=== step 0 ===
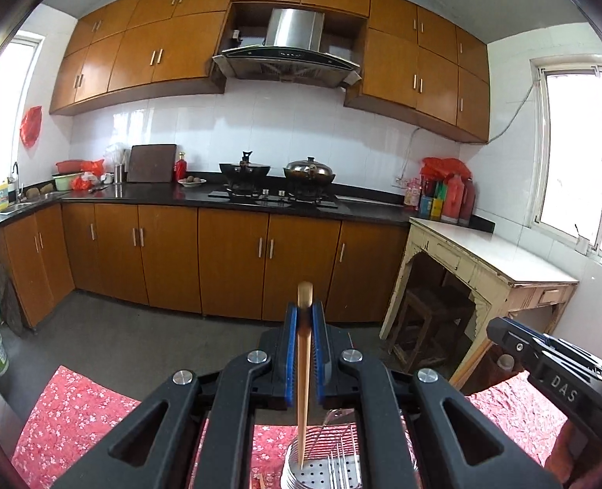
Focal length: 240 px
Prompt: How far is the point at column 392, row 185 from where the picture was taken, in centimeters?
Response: 178 centimetres

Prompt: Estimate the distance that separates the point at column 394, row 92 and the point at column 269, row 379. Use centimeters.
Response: 162 centimetres

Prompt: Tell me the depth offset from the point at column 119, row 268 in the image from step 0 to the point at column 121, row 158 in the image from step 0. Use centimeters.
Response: 23 centimetres

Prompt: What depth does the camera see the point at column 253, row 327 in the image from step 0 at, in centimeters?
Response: 142 centimetres

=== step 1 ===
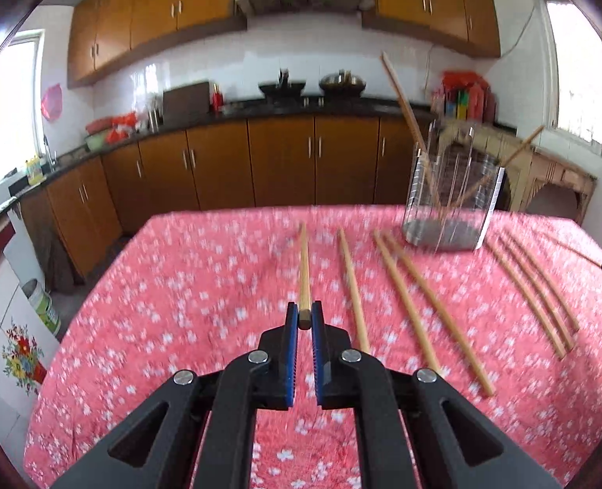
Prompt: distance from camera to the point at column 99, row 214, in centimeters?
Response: 126 centimetres

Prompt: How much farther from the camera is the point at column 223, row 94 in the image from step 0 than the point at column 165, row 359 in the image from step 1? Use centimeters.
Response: 128 centimetres

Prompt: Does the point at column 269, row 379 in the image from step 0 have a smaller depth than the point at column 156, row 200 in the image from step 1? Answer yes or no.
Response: yes

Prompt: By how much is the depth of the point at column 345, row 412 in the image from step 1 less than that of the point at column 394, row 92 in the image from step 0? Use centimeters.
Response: 106 centimetres

